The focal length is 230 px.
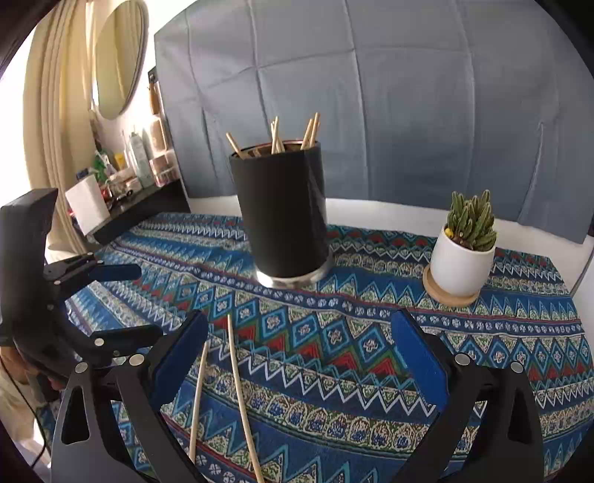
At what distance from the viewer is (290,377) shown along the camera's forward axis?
184 millimetres

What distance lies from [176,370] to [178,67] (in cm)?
71.6

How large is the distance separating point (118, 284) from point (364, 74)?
23.22 inches

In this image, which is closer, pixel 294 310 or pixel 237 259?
pixel 294 310

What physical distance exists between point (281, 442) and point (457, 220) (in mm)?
270

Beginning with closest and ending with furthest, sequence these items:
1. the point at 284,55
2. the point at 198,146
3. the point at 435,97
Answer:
the point at 435,97 < the point at 284,55 < the point at 198,146

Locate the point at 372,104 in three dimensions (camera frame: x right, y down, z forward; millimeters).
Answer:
(134, -253, 331)

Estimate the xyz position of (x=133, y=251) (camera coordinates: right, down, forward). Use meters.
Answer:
(-0.383, 0.009, 0.439)

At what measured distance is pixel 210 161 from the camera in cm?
57.3

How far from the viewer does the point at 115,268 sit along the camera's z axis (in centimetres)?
18.0

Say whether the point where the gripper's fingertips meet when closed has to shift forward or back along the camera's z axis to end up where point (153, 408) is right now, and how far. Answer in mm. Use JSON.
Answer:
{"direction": "back", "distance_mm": 85}

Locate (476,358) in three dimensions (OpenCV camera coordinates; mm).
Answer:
(179, 110, 154)

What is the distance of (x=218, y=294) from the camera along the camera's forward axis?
29.1 centimetres

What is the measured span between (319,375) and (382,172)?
0.365 metres

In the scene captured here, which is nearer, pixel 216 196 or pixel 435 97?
pixel 435 97

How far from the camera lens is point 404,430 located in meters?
0.123

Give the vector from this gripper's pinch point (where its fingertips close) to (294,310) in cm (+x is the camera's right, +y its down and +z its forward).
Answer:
(-0.4, 3.5, 12.6)

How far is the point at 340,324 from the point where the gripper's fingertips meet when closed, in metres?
0.115

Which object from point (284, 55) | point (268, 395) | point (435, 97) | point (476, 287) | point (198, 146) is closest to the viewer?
point (268, 395)

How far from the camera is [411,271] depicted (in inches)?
10.85

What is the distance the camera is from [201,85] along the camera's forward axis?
0.441 meters

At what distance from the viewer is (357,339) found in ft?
0.690

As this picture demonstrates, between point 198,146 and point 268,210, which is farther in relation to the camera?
point 198,146

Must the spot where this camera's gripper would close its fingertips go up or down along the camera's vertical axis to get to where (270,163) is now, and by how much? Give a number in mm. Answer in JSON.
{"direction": "up", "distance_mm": 117}

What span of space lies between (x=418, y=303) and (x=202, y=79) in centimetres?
64.9

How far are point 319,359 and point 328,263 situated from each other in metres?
0.141

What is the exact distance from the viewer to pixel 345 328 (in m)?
0.222
